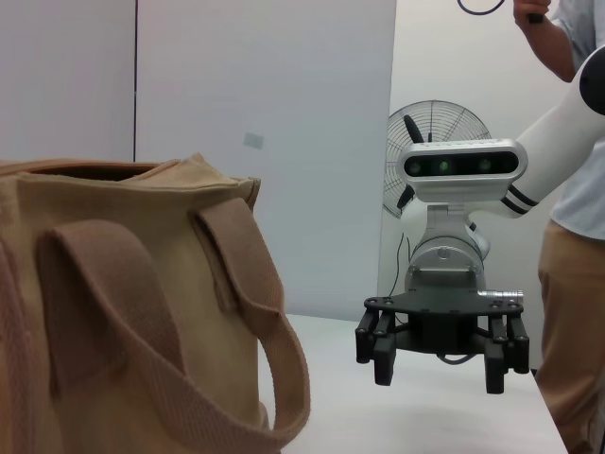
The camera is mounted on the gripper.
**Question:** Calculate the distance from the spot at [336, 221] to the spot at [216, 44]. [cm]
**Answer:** Best guess: 33.1 centimeters.

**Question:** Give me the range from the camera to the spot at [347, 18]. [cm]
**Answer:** The camera is 85.0 centimeters from the spot at [347, 18].

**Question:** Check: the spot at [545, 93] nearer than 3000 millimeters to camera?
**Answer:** yes

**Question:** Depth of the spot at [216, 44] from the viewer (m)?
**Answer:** Roughly 0.895 meters.

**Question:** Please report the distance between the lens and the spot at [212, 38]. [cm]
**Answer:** 89.5 centimeters, roughly.

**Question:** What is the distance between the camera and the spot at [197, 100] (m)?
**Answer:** Looks like 0.913 meters.

